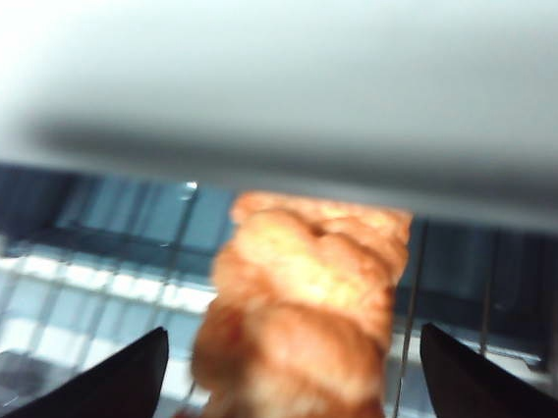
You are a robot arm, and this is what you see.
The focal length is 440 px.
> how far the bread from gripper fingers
Approximately 2 cm
